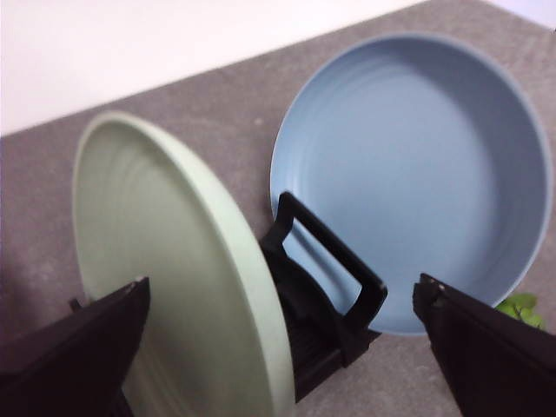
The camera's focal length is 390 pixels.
distance from camera to point (433, 120)? Answer in centimetres. A rough figure will do. Number only.

26

For this image, determine the depth of the blue plate at (417, 174). Answer in centimetres. A rough figure will do. Number only.

27

Depth of the green plate at (169, 265) from the viewer? Answer in centimetres. A rough figure will do. Number only.

19

